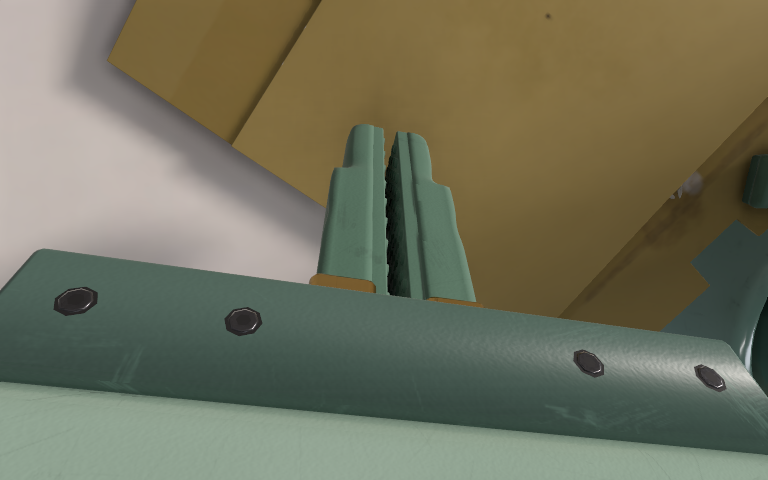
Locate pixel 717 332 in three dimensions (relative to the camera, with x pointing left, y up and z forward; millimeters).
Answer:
(-341, -95, 455)

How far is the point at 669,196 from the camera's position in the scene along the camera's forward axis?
0.599 ft

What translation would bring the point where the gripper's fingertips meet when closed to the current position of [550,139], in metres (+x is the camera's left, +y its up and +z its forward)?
(-0.064, 0.010, 0.022)

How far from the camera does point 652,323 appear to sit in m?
0.207

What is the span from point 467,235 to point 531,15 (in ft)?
0.275

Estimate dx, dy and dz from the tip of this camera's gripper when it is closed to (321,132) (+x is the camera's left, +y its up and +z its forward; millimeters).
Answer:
(23, 12, 17)

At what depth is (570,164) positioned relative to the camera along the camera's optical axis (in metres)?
0.176

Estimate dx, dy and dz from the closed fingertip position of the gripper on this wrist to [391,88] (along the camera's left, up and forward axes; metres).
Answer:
(-0.003, 0.027, 0.013)

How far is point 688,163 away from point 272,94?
16.4cm

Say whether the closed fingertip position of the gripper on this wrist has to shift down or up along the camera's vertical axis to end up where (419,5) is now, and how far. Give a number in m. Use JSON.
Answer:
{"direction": "up", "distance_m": 0.052}

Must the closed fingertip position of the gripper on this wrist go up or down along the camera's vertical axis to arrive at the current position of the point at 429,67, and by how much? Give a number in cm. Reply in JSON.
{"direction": "up", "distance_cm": 3.4}

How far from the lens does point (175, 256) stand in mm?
187

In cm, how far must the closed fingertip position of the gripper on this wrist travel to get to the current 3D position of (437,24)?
5.0

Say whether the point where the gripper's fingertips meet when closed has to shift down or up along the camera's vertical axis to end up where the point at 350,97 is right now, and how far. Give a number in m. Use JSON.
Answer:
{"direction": "up", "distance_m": 0.024}

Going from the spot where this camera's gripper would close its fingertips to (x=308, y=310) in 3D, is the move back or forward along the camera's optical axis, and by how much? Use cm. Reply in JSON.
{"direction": "back", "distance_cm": 8.7}

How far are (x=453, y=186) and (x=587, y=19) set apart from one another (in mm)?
74

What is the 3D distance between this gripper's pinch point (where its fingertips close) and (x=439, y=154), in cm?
3.1

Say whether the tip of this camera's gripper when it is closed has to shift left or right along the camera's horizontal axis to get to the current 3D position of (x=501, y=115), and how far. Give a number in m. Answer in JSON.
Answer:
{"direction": "right", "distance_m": 0.044}

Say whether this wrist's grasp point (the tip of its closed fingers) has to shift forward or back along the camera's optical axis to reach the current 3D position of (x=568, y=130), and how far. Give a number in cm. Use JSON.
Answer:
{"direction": "forward", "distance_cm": 2.1}

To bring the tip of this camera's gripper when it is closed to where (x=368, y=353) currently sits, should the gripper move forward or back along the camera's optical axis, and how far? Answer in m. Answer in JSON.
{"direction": "back", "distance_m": 0.090}
